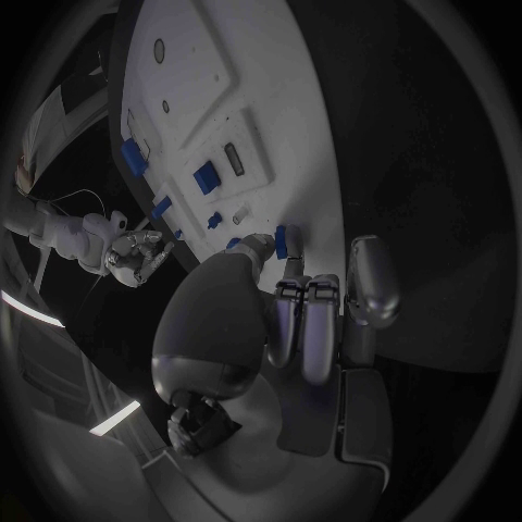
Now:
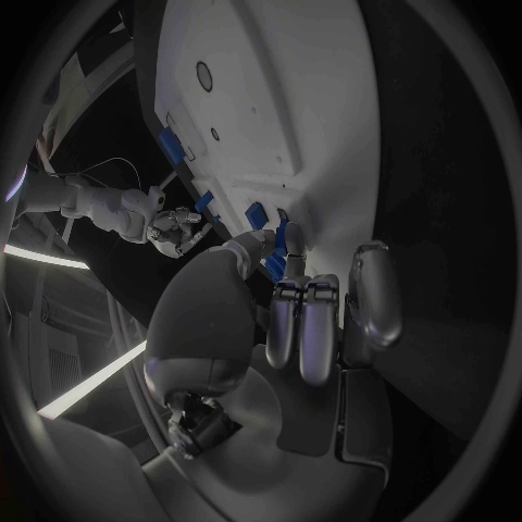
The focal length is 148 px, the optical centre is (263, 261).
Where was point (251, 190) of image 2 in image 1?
[199, 151]
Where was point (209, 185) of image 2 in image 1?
[166, 188]
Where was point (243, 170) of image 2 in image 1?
[189, 128]
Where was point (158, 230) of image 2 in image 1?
[116, 254]
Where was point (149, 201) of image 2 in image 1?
[110, 226]
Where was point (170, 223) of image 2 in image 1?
[128, 244]
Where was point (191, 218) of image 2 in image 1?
[151, 235]
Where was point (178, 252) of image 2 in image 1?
[138, 280]
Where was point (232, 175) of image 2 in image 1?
[184, 158]
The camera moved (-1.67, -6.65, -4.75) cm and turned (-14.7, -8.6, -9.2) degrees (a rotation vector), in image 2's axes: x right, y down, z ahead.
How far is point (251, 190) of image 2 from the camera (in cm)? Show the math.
In image 1: (199, 151)
Lens distortion: too large to triangulate
Depth ≈ 15.3 cm
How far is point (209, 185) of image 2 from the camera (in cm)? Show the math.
In image 1: (166, 188)
Lens distortion: too large to triangulate
Depth ≈ 24.6 cm
